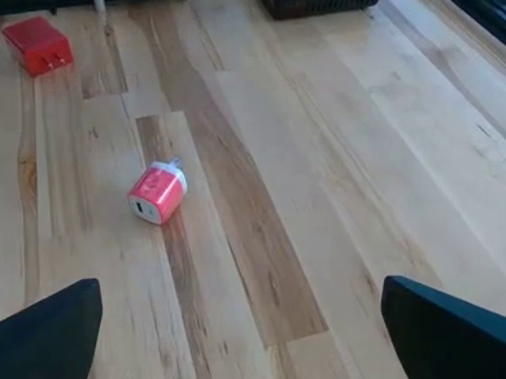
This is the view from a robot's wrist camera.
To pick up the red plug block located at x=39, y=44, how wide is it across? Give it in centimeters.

about 5.2cm

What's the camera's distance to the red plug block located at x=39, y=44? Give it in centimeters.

about 40.4cm

